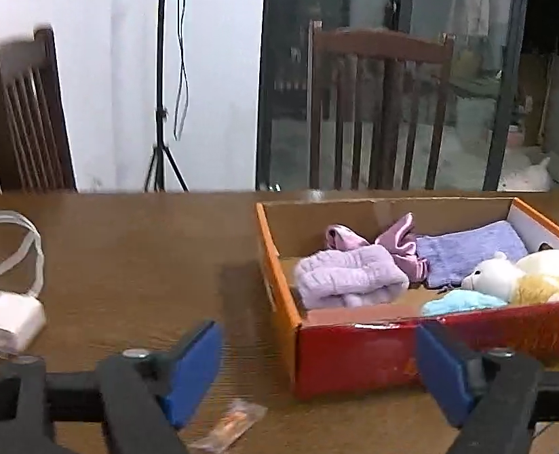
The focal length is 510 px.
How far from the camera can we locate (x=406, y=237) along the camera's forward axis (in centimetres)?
53.6

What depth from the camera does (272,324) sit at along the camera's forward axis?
464 millimetres

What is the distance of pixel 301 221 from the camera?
0.559 m

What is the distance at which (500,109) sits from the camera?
2.194 metres

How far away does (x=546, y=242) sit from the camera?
0.524 meters

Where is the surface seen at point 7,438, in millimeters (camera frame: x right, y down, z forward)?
(-42, 32, 64)

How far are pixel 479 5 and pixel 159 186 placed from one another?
161.4 cm

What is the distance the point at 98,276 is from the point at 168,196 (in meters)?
0.230

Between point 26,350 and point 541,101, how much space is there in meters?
3.435

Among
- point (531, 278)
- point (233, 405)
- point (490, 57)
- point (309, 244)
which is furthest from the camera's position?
point (490, 57)

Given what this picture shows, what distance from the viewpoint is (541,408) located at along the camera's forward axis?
87mm

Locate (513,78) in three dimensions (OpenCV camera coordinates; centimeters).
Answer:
(109.1, -69.8, 212.9)

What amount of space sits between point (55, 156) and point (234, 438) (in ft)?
3.049

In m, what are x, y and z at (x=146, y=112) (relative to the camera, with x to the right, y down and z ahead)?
(-0.537, -0.451, 1.945)

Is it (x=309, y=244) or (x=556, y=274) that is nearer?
(x=556, y=274)

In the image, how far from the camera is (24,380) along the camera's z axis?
85mm

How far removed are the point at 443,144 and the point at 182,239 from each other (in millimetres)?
2027

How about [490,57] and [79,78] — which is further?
[490,57]

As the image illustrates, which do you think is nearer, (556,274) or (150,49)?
(556,274)

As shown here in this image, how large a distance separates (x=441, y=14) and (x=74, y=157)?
1642 millimetres

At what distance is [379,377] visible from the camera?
376mm

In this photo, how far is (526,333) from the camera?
1.264ft

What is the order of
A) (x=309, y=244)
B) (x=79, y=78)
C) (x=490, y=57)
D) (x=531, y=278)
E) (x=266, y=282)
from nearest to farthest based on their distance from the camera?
(x=531, y=278)
(x=266, y=282)
(x=309, y=244)
(x=79, y=78)
(x=490, y=57)
